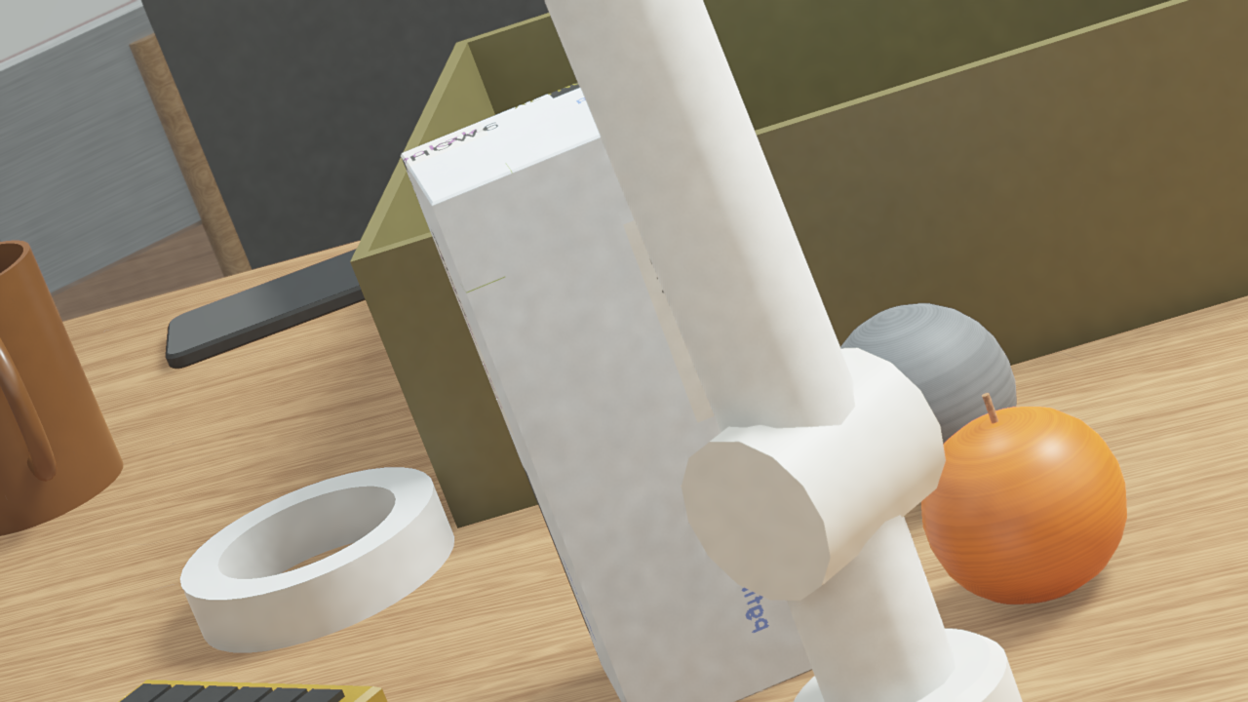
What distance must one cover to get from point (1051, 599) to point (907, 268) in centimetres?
24.2

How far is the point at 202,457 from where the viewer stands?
1.73 meters

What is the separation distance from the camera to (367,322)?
1.83 m

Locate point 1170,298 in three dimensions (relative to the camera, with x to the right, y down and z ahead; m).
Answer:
(0.211, -0.020, 1.462)

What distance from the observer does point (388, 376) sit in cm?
174.2

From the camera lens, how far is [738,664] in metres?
1.27

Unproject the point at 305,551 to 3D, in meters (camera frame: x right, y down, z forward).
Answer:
(-0.131, 0.082, 1.555)

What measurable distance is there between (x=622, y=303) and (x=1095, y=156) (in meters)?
0.28

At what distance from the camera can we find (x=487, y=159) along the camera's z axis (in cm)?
123.8

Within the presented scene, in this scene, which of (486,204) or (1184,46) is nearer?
(486,204)

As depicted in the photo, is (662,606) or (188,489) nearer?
(662,606)

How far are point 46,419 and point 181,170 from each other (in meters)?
1.54

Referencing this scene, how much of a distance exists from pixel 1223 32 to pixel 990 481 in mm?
268

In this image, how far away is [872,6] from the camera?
1.74 m

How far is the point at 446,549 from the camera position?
1500 millimetres

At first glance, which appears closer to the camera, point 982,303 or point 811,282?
point 811,282

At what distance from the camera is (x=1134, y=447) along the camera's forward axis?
4.466 ft

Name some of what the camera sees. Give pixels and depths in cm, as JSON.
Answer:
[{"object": "phone", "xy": [262, 311], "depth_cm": 188.2}, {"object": "box", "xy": [597, 398], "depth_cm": 124.1}]
